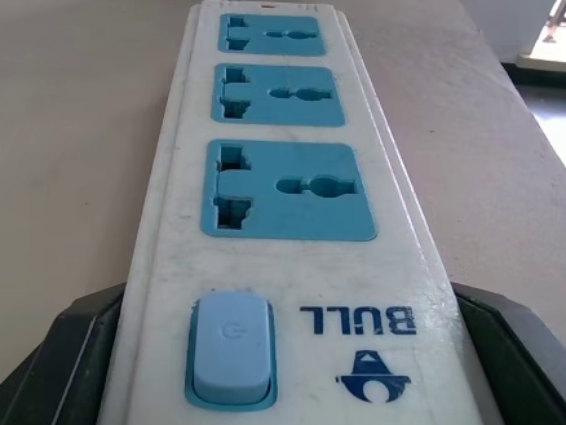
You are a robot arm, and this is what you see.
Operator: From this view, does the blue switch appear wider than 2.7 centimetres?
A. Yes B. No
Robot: B
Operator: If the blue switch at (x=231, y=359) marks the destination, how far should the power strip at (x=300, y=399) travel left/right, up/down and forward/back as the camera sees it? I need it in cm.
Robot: left 0.9 centimetres, up 0.5 centimetres, forward 0.1 centimetres
